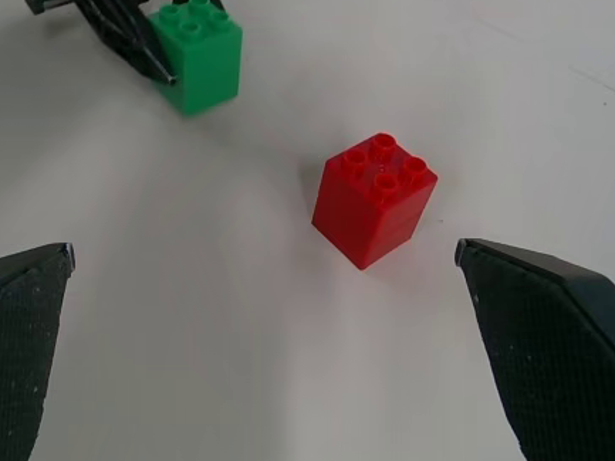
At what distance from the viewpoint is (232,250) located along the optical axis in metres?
0.236

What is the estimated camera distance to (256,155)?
0.274 m

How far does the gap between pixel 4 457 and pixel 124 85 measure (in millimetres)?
259

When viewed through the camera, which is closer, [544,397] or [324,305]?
[544,397]

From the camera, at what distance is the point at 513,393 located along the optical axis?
8.9 cm

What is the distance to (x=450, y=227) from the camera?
260mm

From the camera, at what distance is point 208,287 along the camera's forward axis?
8.78 inches

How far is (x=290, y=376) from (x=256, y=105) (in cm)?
15.3

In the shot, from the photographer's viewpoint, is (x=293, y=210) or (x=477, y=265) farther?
(x=293, y=210)

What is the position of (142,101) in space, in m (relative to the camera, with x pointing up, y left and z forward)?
(0.069, 0.088, 0.289)

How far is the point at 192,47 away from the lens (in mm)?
241

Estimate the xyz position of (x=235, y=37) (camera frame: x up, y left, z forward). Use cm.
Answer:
(9.0, 3.4, 25.5)

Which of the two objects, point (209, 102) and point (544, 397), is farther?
point (209, 102)

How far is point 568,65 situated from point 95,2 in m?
0.282

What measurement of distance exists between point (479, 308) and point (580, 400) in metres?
0.031

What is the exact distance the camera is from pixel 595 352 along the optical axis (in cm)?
7.0

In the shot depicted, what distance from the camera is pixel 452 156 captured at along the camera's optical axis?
289 millimetres

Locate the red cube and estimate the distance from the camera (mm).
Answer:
[371,199], 210 mm
